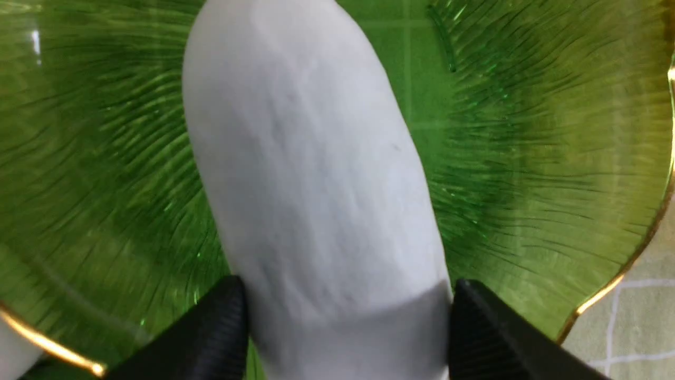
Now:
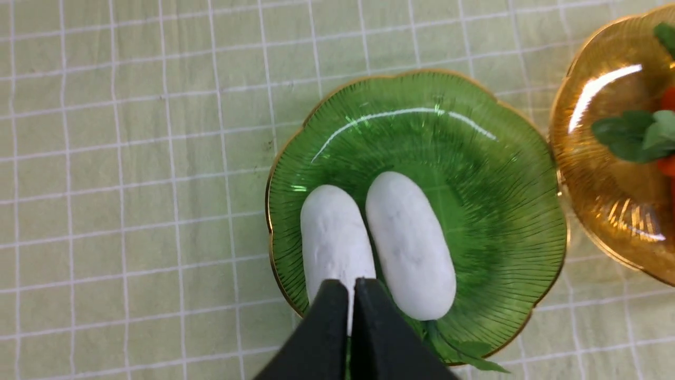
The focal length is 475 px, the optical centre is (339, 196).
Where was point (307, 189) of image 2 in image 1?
out of view
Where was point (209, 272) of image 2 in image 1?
out of view
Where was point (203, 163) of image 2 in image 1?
out of view
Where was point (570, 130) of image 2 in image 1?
out of view
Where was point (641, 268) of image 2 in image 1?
out of view
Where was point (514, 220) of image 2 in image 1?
[549, 116]
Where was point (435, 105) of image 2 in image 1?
out of view
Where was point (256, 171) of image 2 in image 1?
out of view
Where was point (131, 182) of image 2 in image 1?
out of view
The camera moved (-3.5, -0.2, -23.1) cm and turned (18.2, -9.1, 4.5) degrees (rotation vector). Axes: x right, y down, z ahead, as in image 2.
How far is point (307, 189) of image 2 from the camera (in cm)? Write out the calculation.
Match in image 1: out of view, so can't triangulate
Estimated depth ~ 41.0 cm
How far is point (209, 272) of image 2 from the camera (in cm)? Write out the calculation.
Match in image 1: out of view, so can't triangulate
Estimated depth ~ 41.8 cm
